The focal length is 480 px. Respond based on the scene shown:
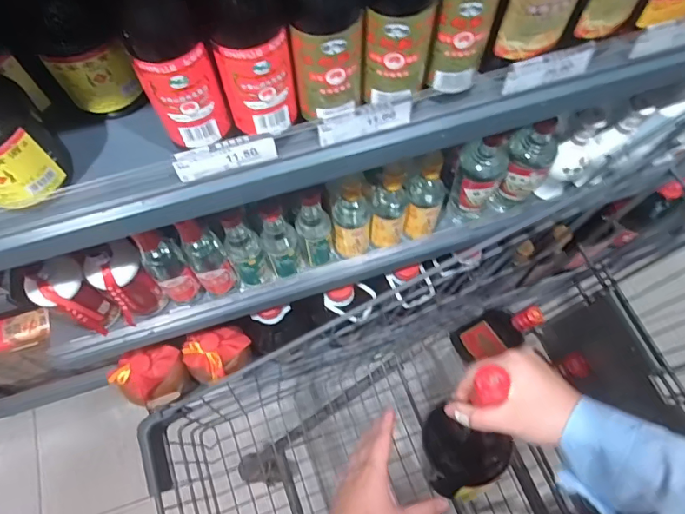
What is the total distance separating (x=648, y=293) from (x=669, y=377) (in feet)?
0.346

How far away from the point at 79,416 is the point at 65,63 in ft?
3.305

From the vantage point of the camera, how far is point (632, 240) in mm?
622

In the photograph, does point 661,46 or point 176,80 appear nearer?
point 176,80

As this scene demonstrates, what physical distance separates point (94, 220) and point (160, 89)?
19.1 centimetres

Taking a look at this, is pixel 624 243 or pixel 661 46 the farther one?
pixel 624 243

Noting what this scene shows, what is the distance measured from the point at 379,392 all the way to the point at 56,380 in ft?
2.532

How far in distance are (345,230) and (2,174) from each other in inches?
17.87

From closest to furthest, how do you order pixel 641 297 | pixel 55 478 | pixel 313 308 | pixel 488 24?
pixel 488 24
pixel 641 297
pixel 313 308
pixel 55 478

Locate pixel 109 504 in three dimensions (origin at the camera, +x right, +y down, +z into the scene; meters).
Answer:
(-0.542, 0.575, 1.126)

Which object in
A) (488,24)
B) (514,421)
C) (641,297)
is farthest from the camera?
(641,297)

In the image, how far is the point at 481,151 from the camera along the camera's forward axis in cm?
71.5

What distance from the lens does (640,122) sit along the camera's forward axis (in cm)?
74.3

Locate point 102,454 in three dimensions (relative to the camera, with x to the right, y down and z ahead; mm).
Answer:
(-578, 475, 1165)

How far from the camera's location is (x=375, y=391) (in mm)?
820

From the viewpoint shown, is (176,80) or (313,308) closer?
(176,80)

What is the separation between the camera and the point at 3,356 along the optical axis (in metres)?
0.949

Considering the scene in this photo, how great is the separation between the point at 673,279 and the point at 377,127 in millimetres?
395

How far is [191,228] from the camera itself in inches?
25.68

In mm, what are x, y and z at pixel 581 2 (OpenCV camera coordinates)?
(242, -259, 492)

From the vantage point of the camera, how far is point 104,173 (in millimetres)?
514

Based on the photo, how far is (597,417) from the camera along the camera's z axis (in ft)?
1.264

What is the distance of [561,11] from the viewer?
1.543 ft
